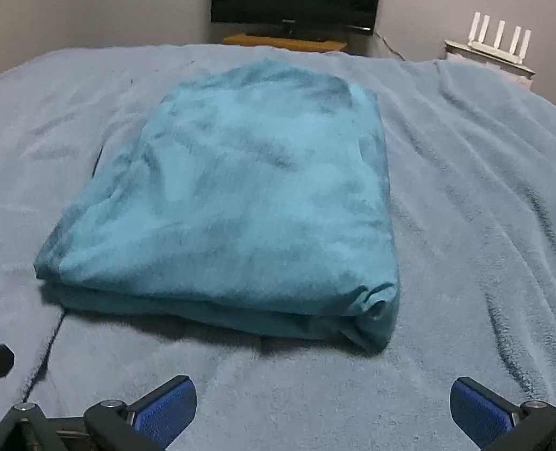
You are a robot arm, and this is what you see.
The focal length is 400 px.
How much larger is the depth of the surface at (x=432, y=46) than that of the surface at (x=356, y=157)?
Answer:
1.167 meters.
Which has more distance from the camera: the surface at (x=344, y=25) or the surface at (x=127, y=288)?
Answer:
The surface at (x=344, y=25).
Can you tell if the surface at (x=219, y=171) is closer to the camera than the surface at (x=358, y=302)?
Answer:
No.
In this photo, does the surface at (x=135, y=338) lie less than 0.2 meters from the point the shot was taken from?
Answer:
No.
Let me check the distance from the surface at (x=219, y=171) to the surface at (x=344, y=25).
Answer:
1.420 meters.
